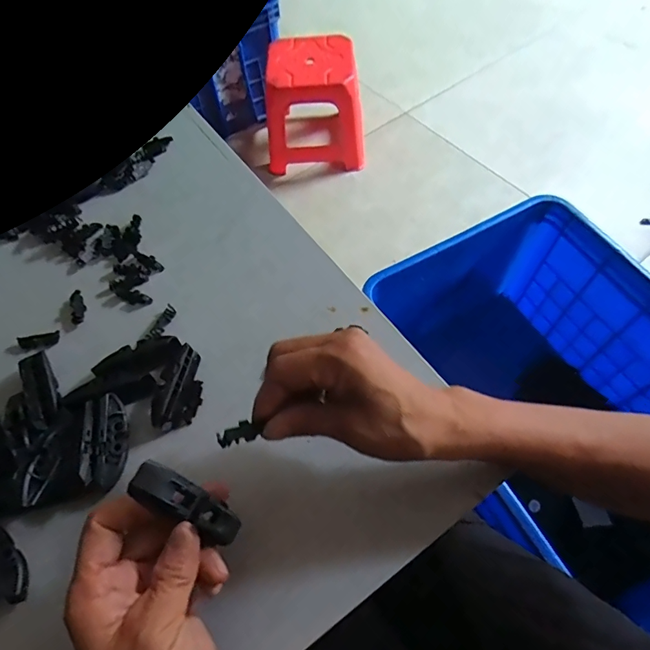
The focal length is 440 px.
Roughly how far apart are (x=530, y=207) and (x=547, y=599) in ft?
2.129

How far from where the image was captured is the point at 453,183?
1218 mm

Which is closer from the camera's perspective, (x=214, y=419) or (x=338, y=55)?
(x=214, y=419)

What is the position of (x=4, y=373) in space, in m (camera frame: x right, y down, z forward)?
(-0.277, 0.042, 0.383)

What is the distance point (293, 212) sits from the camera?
1.182 meters

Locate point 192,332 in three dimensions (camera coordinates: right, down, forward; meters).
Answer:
(-0.118, 0.007, 0.393)

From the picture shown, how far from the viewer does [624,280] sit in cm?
72.2

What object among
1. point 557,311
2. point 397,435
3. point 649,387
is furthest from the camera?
point 557,311

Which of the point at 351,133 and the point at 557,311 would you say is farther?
the point at 351,133

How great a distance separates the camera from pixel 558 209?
0.772 meters

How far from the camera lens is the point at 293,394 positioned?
10.06 inches

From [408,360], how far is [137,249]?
0.943 ft

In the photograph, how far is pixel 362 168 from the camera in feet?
4.273

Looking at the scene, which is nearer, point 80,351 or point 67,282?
point 80,351

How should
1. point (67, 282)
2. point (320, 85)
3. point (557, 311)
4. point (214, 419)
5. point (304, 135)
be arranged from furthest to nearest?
point (304, 135) > point (320, 85) > point (557, 311) > point (67, 282) > point (214, 419)

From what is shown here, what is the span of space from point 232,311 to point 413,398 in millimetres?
206

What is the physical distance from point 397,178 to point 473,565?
1089 millimetres

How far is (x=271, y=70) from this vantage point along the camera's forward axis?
45.94 inches

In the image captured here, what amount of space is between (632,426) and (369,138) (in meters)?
1.214

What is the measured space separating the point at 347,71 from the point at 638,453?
116.0cm

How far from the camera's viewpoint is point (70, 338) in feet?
1.296

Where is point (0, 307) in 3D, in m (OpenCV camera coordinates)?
(-0.311, -0.017, 0.424)

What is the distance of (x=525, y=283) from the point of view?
93.9 cm
